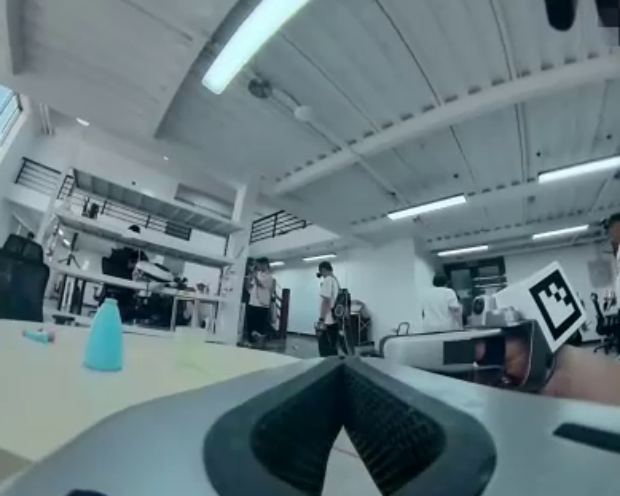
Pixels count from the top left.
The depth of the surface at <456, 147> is 2436 mm.
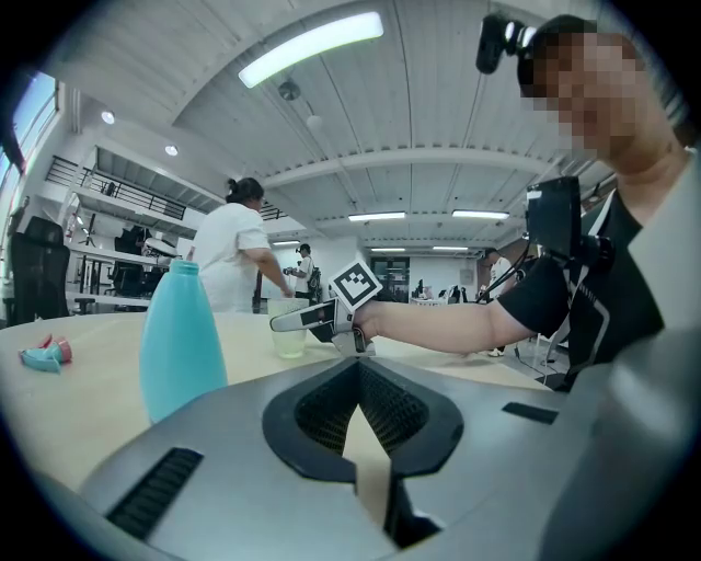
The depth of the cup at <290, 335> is 271 mm.
